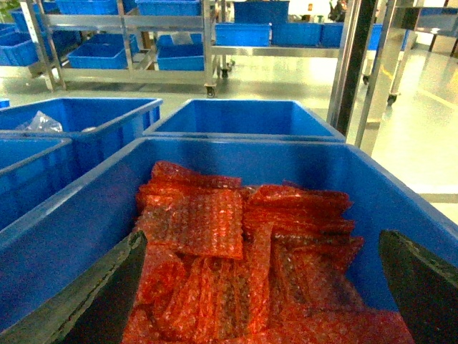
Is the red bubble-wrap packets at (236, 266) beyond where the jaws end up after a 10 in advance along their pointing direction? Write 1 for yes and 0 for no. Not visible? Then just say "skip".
0
